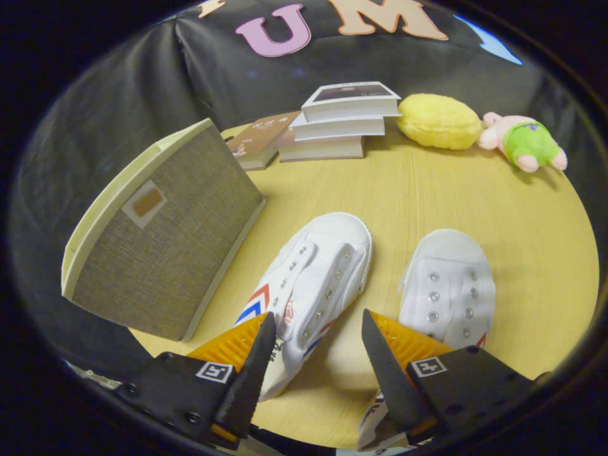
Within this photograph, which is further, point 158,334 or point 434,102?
point 434,102

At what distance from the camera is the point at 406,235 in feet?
0.729

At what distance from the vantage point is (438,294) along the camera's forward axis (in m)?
0.125

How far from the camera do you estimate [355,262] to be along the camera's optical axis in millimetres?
174

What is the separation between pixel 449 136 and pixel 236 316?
45.2 cm

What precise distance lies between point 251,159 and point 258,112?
58.6 cm

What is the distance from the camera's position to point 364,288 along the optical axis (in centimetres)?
19.8

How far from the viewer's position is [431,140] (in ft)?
0.951

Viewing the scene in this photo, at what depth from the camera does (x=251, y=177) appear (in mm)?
400

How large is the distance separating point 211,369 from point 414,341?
10.6cm

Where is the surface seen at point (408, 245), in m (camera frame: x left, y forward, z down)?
(-0.118, 0.214, 0.022)

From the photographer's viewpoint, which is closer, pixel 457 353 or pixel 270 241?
pixel 457 353

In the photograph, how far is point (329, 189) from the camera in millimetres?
310

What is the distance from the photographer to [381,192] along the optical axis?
0.904 ft

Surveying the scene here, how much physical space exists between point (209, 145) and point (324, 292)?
21.9 centimetres

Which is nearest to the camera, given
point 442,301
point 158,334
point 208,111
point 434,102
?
point 442,301

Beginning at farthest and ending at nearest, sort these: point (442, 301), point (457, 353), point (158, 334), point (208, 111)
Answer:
point (208, 111) → point (158, 334) → point (442, 301) → point (457, 353)

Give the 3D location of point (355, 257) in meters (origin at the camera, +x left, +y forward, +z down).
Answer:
(-0.044, 0.174, 0.029)

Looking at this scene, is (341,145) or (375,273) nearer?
(375,273)

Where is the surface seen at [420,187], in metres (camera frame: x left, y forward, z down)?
(-0.165, 0.260, -0.069)

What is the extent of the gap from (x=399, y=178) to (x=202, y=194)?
27.1 cm

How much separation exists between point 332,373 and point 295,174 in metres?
0.344

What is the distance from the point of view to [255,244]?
11.12 inches
